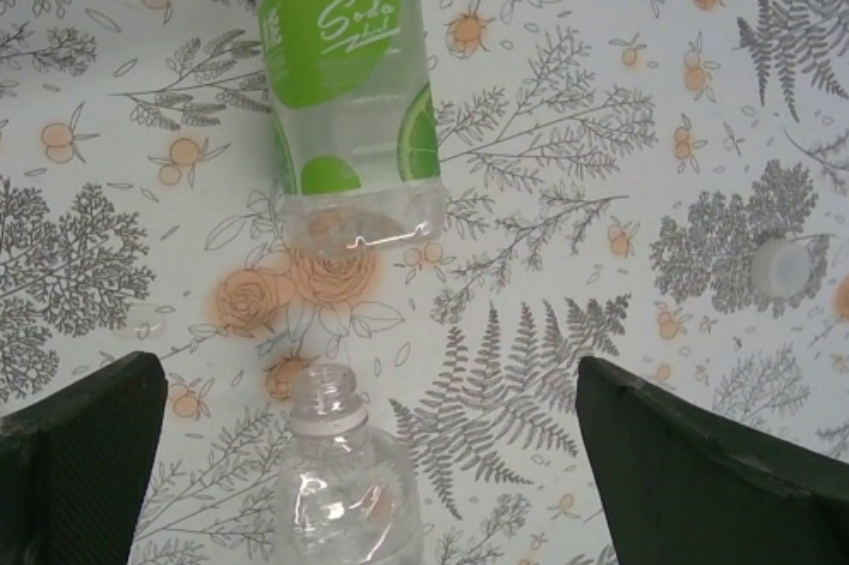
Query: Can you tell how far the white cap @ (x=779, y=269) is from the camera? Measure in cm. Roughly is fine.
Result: The depth is 37 centimeters.
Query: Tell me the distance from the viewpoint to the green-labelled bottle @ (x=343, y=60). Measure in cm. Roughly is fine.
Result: Around 23 centimeters.
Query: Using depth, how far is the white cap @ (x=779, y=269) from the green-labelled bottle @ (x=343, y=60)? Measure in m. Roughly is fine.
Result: Approximately 0.28 meters.
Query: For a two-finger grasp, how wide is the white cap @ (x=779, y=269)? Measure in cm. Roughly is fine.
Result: Close to 3 centimeters.
